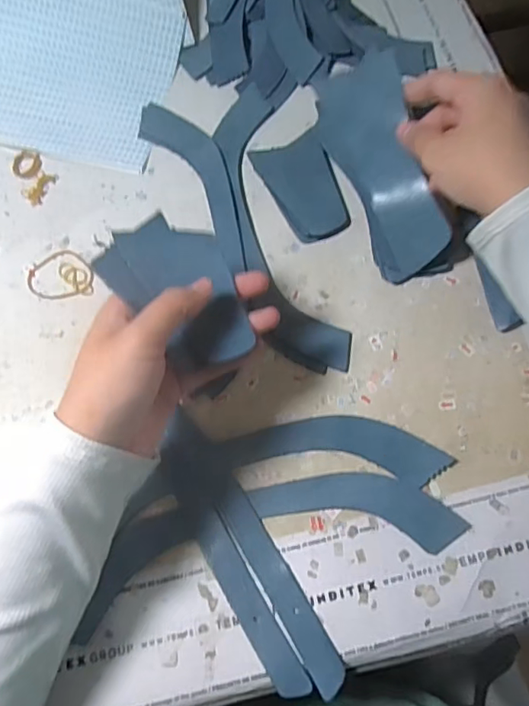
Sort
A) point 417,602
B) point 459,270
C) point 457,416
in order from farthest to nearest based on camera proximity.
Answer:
point 459,270
point 457,416
point 417,602

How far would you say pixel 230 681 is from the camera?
0.975ft

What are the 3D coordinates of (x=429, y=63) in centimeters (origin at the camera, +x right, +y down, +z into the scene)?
(13.7, -24.1, 45.1)

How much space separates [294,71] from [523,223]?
0.262 m

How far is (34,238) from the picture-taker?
0.405 meters

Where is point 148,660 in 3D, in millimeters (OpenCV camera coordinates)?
(-65, 171, 301)

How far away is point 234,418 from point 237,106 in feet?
0.863

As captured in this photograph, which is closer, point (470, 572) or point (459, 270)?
point (470, 572)

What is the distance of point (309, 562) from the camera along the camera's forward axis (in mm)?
319

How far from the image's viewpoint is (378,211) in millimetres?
366

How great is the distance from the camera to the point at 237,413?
0.352m

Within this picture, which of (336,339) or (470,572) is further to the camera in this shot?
(336,339)

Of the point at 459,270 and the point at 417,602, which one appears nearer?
the point at 417,602

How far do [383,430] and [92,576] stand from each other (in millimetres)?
189

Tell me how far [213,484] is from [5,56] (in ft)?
1.261

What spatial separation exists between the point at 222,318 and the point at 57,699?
22.8cm

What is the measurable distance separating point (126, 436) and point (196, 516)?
0.101 metres

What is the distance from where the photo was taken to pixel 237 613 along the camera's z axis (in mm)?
308

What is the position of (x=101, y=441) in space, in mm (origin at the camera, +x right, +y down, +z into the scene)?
(-72, 39, 238)

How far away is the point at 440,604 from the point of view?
308 mm

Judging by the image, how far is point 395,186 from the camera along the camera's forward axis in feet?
1.183

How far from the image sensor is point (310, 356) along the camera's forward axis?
0.363 meters

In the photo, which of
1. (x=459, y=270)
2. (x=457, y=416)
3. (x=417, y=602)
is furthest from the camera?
(x=459, y=270)
